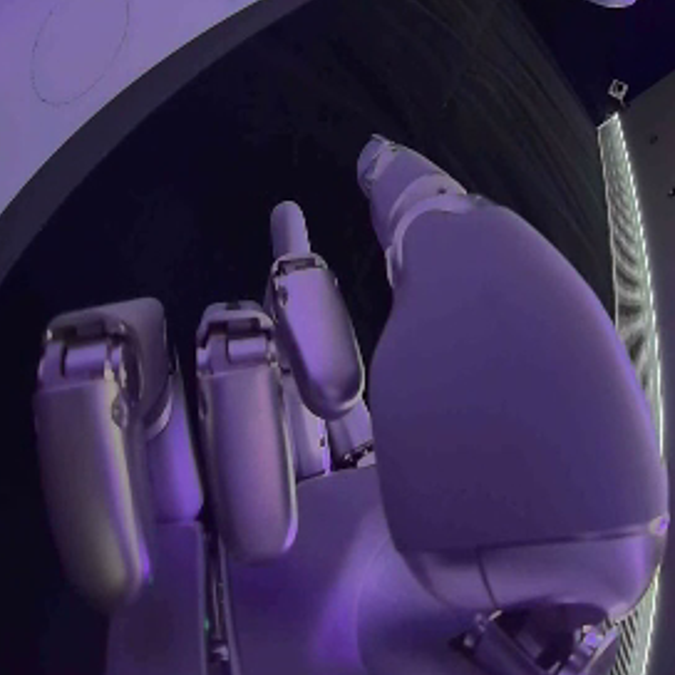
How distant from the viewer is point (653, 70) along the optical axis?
147.3 cm

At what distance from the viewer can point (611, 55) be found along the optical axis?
1.585 meters

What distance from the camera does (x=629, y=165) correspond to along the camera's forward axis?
1.619 meters

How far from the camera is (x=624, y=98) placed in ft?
5.657

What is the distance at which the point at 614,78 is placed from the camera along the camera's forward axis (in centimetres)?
167.1

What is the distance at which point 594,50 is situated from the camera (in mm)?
1625

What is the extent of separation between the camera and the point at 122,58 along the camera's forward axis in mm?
161

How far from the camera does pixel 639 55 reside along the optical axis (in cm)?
147.4

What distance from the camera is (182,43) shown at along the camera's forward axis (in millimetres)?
203
